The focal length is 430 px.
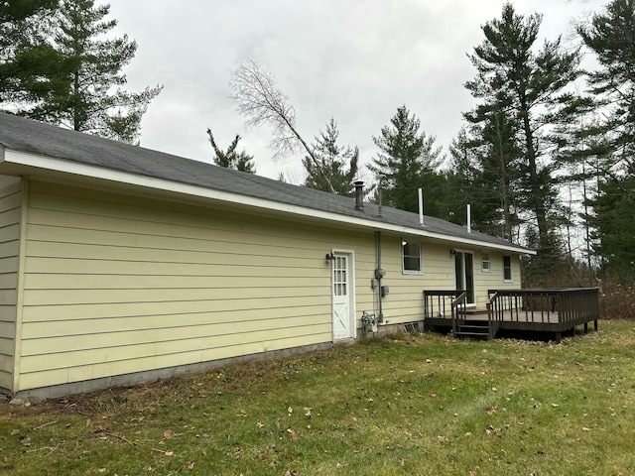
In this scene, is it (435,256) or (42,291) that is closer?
(42,291)

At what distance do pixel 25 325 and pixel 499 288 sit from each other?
1406 cm

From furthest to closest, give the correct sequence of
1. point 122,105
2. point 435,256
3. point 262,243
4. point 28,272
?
point 122,105 > point 435,256 > point 262,243 > point 28,272

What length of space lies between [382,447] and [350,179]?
22990 millimetres

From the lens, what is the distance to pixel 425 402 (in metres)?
5.00

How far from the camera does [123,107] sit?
16.8 metres

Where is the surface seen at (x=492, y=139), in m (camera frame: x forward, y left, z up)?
(21.02, -8.47, 4.78)

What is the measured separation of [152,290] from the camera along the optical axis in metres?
5.71

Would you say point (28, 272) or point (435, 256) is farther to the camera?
point (435, 256)

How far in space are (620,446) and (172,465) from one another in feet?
12.2

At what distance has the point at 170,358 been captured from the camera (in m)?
5.82

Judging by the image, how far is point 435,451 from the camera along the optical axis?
363cm

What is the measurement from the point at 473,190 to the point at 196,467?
21354 mm

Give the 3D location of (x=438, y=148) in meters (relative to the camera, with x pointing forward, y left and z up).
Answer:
(25.06, -6.96, 5.18)

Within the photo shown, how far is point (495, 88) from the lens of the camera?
69.9ft

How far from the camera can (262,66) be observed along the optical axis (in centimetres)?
2183

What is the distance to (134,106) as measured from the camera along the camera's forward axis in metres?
17.0

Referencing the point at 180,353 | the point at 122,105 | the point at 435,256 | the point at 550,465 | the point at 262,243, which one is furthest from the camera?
the point at 122,105

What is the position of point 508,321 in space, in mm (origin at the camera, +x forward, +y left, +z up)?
(9711, -4270, -1875)

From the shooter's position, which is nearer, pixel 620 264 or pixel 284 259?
pixel 284 259

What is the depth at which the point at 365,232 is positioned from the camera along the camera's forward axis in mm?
9539

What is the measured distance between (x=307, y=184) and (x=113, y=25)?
42.8 feet

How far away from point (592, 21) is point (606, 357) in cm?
1186
